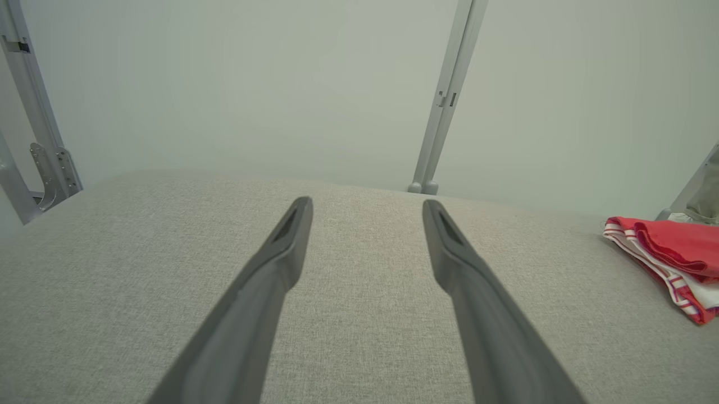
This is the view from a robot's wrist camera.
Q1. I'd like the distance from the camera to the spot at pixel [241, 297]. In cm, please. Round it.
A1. about 6 centimeters

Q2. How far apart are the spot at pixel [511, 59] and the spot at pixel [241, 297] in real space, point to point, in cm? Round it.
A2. about 79 centimeters

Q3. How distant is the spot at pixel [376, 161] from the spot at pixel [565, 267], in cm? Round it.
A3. about 50 centimeters

